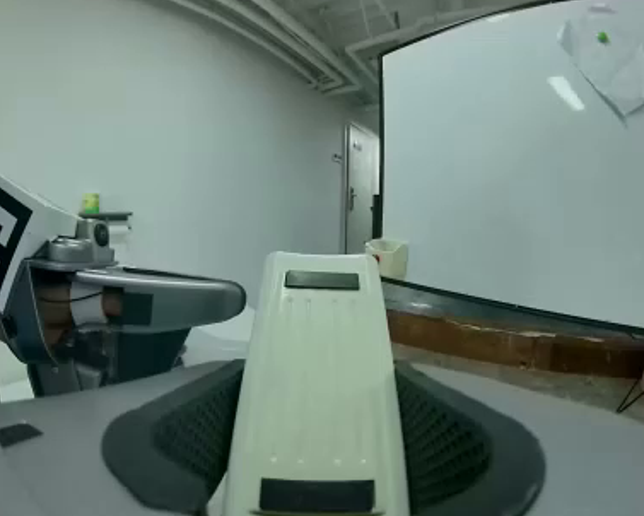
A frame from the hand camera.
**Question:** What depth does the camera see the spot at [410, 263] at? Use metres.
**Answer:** 0.891 metres.

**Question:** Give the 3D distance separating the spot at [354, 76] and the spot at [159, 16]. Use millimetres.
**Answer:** 1940 millimetres.

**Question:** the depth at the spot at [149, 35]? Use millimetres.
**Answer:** 1137 millimetres.

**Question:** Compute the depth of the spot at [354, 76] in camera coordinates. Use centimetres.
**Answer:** 236.7 centimetres.

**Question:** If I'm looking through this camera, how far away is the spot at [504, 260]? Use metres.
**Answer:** 0.652 metres.

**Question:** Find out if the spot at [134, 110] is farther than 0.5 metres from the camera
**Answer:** Yes.

